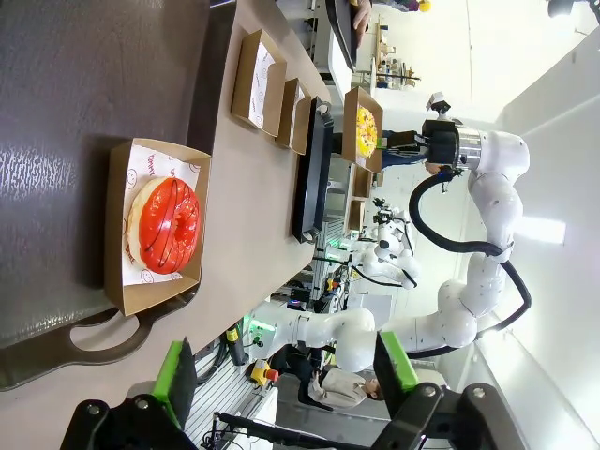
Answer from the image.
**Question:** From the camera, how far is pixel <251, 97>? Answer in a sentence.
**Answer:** In camera coordinates, pixel <251, 97> has a depth of 0.46 m.

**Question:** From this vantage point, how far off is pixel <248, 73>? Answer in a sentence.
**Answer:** Relative to the camera, pixel <248, 73> sits at a depth of 0.44 m.

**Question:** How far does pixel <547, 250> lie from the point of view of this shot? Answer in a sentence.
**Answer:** Pixel <547, 250> lies at roughly 2.12 m from the camera.

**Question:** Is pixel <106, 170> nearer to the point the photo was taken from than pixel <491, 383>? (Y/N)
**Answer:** Y.

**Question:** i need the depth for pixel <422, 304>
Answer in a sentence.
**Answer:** From the lens, pixel <422, 304> is about 4.07 m away.

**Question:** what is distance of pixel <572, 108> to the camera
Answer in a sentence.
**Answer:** Along the camera's viewing axis, pixel <572, 108> is 1.78 m out.

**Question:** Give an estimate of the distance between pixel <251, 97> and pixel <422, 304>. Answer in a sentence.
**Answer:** The straight-line distance between pixel <251, 97> and pixel <422, 304> is 4.15 m.

